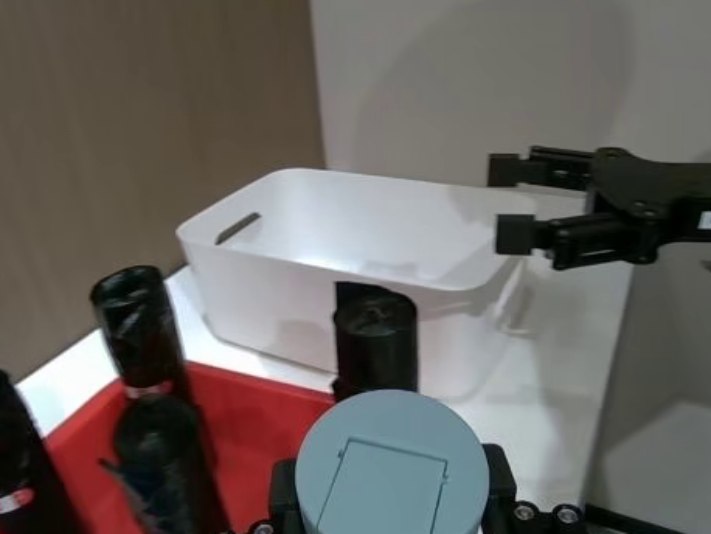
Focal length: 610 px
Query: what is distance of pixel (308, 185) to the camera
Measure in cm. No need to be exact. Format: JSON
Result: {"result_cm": 69}
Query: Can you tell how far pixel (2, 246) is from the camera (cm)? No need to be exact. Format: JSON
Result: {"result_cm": 54}
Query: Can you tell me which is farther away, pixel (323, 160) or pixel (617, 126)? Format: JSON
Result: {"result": "pixel (323, 160)"}
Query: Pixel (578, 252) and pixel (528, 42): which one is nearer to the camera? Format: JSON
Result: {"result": "pixel (578, 252)"}
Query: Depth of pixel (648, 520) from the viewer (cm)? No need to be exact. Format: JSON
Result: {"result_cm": 110}
